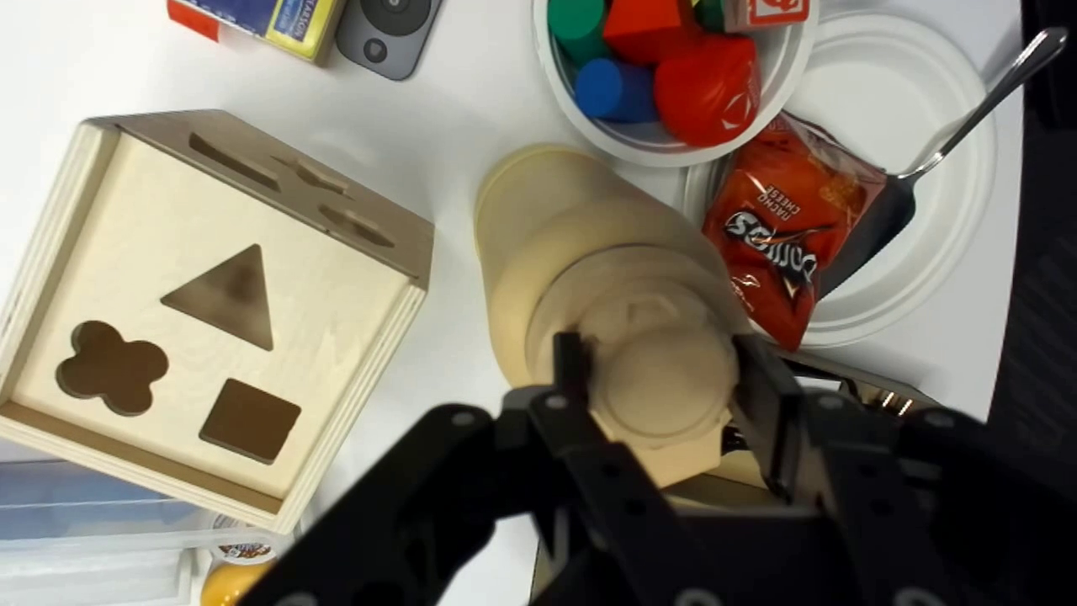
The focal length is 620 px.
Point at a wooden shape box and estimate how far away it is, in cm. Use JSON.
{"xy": [219, 293], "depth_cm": 26.5}
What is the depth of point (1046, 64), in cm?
42.0
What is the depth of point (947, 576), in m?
0.074
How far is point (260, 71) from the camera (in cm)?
35.6
